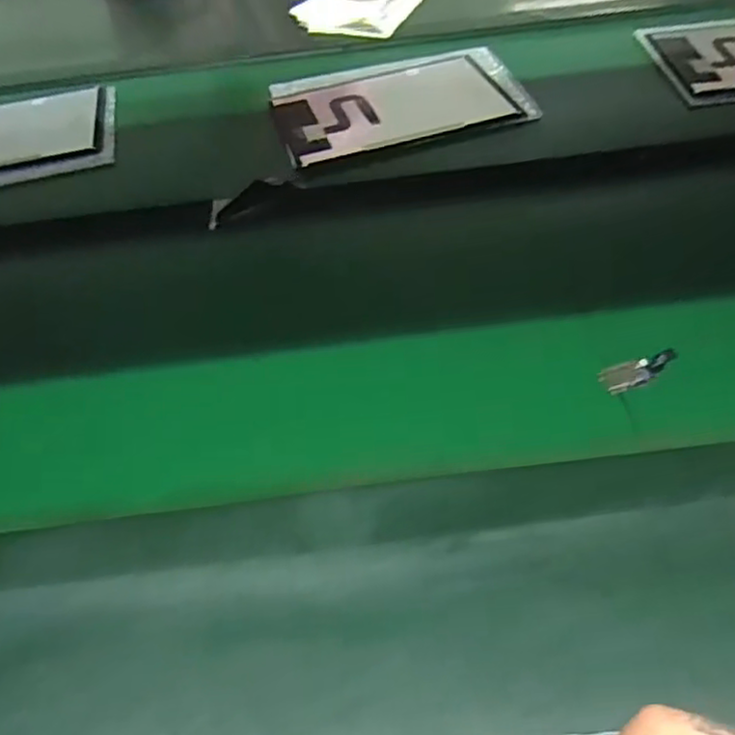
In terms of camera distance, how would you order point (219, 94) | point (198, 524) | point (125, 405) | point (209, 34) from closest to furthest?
point (198, 524)
point (125, 405)
point (219, 94)
point (209, 34)

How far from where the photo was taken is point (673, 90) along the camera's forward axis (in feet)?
2.406

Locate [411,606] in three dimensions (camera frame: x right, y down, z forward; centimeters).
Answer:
(2.5, 13.7, 38.4)

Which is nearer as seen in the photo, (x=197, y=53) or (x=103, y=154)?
(x=103, y=154)

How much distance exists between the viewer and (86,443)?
0.584m

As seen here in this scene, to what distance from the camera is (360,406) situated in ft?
2.131

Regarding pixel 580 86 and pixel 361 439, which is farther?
pixel 580 86

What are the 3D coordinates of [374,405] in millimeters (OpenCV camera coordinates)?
(7, 37, 649)

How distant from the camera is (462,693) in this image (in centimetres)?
35.4

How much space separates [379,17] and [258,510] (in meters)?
0.716

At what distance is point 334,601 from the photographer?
39.4 cm

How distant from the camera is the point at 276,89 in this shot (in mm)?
793

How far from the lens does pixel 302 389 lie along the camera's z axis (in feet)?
2.120

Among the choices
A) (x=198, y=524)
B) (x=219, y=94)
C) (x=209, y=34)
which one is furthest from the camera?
(x=209, y=34)

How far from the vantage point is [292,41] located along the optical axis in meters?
1.149

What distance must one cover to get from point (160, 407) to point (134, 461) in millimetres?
53

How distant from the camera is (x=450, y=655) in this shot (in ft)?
1.197

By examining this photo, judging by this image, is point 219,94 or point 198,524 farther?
point 219,94

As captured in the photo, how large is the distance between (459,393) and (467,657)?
1.000 ft

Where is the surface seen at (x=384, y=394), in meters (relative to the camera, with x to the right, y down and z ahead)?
(0.016, 0.026, 0.649)

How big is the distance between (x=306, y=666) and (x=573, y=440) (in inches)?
12.60

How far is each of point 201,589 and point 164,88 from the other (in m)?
0.658

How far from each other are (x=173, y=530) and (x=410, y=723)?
181mm
